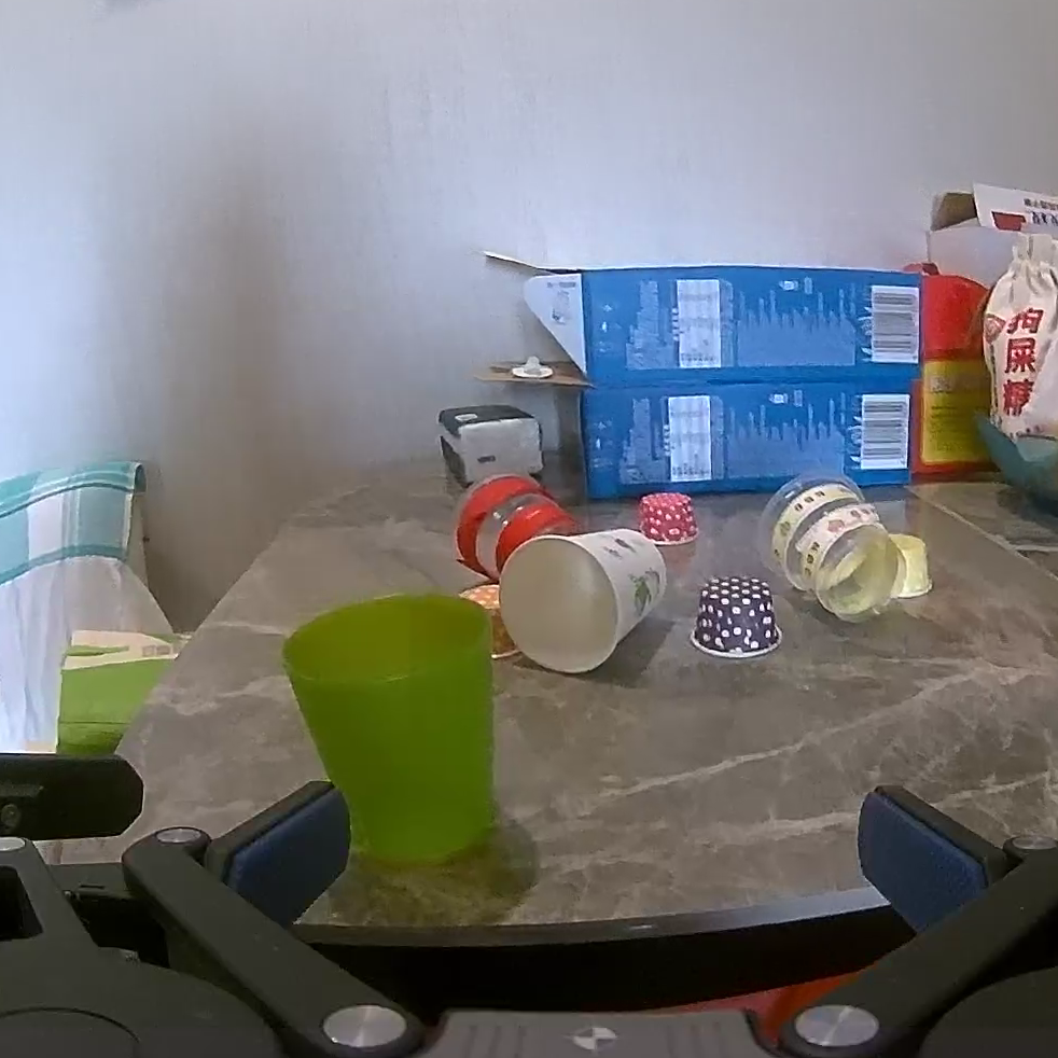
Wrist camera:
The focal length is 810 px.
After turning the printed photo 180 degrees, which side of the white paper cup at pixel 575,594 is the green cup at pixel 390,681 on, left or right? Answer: right
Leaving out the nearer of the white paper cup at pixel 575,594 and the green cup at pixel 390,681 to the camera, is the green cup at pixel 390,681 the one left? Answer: no
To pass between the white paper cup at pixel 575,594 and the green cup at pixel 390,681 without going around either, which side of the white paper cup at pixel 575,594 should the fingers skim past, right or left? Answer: left
